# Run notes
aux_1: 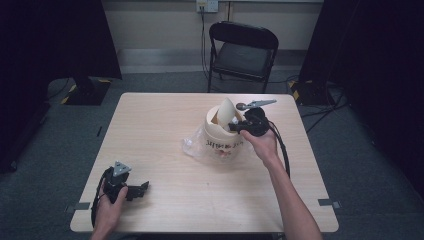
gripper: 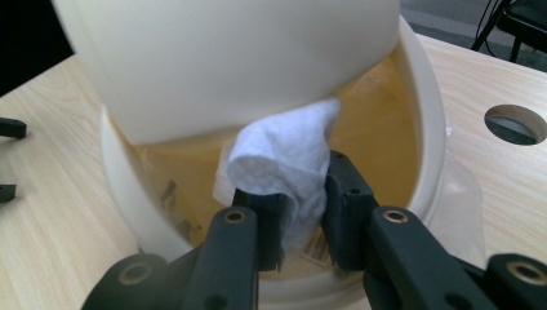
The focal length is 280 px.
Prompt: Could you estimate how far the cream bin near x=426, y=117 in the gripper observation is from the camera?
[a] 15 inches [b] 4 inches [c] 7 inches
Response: [b]

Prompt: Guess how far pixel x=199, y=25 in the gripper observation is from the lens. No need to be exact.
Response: 3 inches

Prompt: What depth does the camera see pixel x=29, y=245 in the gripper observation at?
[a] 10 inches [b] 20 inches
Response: [a]

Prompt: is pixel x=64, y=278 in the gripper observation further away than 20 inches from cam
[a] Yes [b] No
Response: [b]

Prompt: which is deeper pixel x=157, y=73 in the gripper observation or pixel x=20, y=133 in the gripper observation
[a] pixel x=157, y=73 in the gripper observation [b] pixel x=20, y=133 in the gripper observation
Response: [b]

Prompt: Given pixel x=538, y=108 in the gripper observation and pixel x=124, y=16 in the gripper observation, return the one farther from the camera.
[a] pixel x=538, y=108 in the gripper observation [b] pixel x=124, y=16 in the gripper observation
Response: [a]

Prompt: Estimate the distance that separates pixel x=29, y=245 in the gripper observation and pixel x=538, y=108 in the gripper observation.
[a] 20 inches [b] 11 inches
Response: [a]

